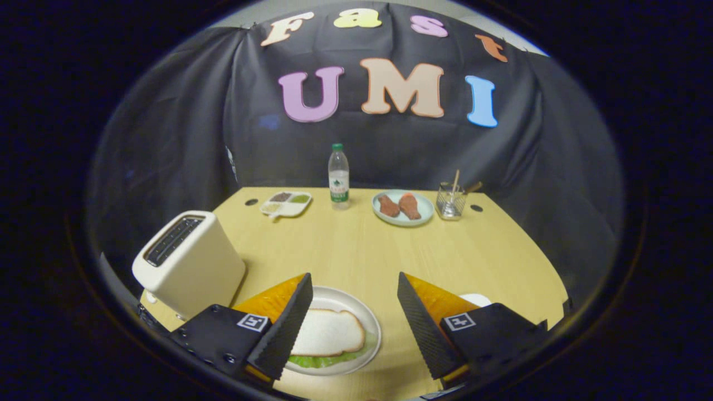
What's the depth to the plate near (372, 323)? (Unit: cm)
Around 23.4 cm.

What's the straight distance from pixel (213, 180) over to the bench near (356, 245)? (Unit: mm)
Around 817 mm.

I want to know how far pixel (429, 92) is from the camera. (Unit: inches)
Around 23.9 in.

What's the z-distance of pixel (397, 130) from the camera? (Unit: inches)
Around 28.5 in.

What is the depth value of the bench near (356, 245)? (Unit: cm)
Around 44.9 cm.

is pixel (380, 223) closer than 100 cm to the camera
Yes.

